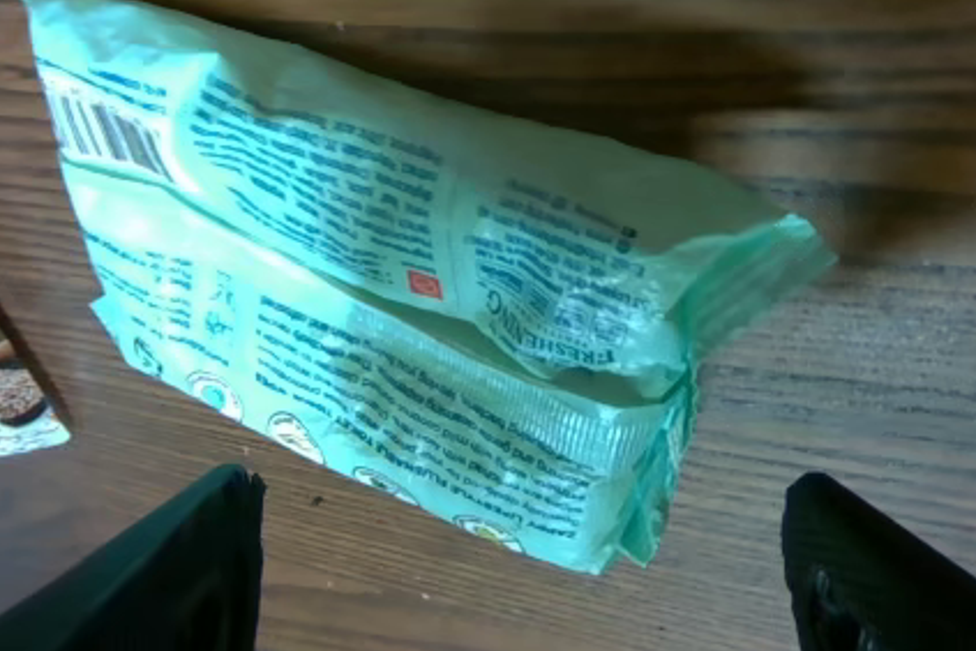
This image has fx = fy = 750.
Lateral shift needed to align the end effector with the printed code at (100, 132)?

Left by 6.8 cm

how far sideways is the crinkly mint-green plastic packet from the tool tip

Left by 1.5 cm

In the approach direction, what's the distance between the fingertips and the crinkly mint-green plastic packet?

1.7 cm

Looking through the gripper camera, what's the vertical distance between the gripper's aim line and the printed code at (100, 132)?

Up by 3.8 cm

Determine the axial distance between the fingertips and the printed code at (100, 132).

3.9 cm

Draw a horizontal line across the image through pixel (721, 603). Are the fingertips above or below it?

Above

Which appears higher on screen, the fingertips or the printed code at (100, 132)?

The printed code at (100, 132)

